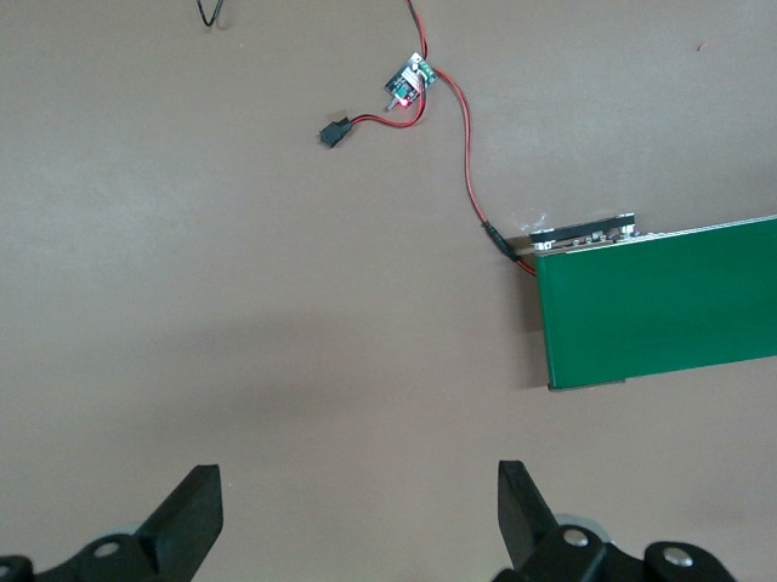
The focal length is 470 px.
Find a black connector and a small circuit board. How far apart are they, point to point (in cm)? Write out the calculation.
Black connector: at (335, 130), depth ≈ 53.0 cm
Small circuit board: at (403, 85), depth ≈ 52.5 cm
Offset in the image plane ≈ 9.1 cm
Depth offset = 53.0 - 52.5 = 0.5 cm
Straight-line distance = √(offset in the image plane² + depth offset²) = √(9.1² + 0.5²) = 9.1 cm
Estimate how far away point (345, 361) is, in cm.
58.9
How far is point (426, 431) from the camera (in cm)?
60.1
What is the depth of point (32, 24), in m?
0.531
